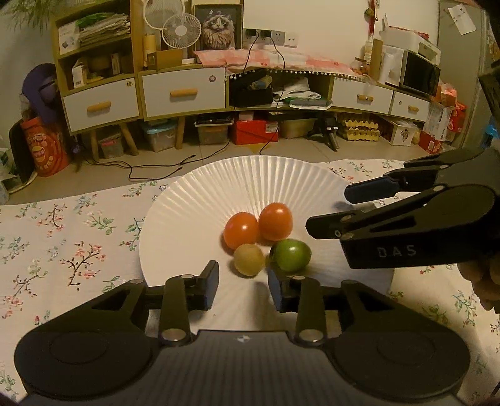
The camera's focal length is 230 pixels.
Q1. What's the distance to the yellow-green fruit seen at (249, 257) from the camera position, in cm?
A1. I'd say 17.6 cm.

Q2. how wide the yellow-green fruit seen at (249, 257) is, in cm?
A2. About 2.4 cm.

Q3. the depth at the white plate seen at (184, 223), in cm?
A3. That's 20.3 cm.

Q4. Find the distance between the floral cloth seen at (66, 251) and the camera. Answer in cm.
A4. I'd say 19.5 cm.

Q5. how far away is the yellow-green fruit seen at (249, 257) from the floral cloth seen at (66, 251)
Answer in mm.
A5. ~195 mm

